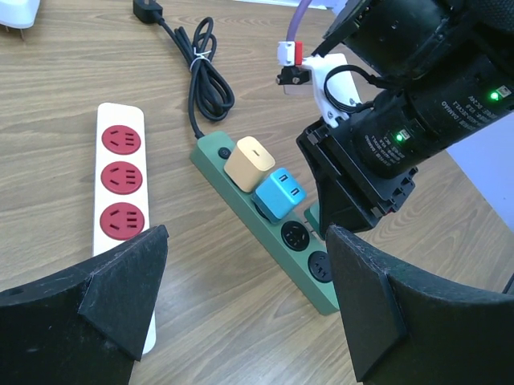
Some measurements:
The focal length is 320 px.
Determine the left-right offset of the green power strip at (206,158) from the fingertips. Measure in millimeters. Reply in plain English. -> Measured left/right from the fingertips, the green power strip at (206,158) sits 54 mm to the left.
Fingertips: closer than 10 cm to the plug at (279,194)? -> No
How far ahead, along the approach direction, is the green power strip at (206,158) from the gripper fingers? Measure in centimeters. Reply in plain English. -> In the gripper's forward direction, the gap from the tips to the green power strip at (206,158) measures 17.7 cm.
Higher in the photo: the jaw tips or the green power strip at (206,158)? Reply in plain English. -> In the photo, the green power strip at (206,158) appears higher than the jaw tips.
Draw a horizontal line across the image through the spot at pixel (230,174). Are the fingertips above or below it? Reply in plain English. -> In the image, the fingertips are below the spot at pixel (230,174).
